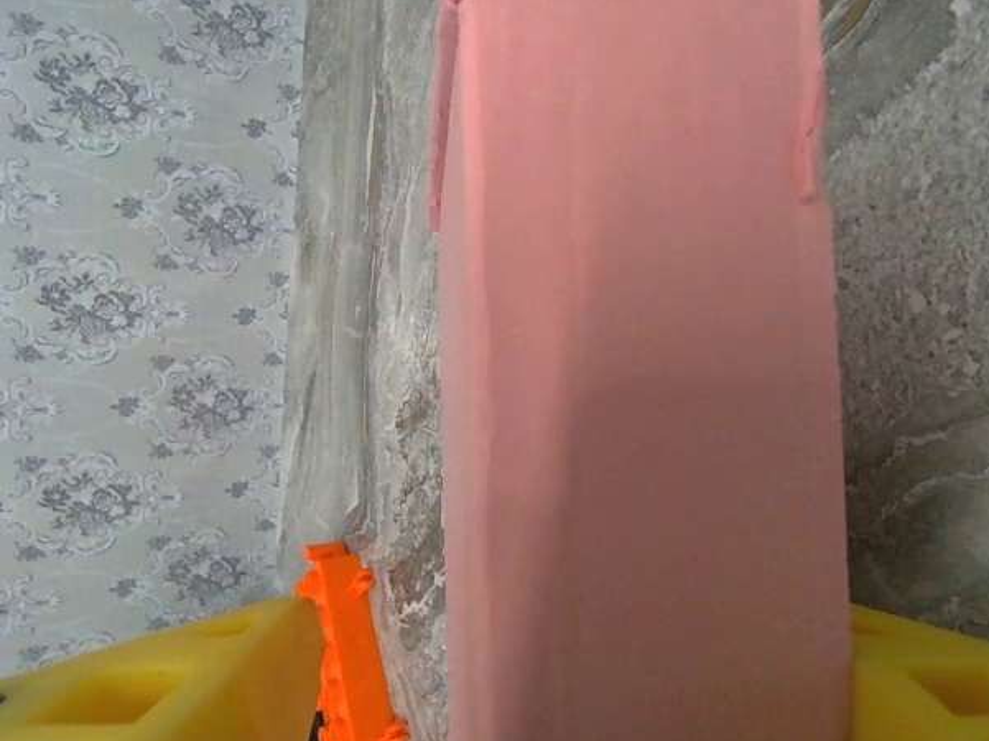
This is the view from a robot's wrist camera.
[request] Compute the distance along the gripper's forward axis from the finger tips to the orange block seen at 354,671. (in centimetres) Round it. Spell it out.
[reply] thirteen centimetres
[request] Say how the jaws should travel, in their own frame, to arrive at the paper box seen at 642,407. (in centimetres) Round it. Spell it out.
[reply] one centimetre to the right, then four centimetres up, then one centimetre back
[request] lateral/vertical alignment correction for the orange block seen at 354,671
(in centimetres) Round it. Spell it out.
[reply] eight centimetres to the left, then sixteen centimetres down
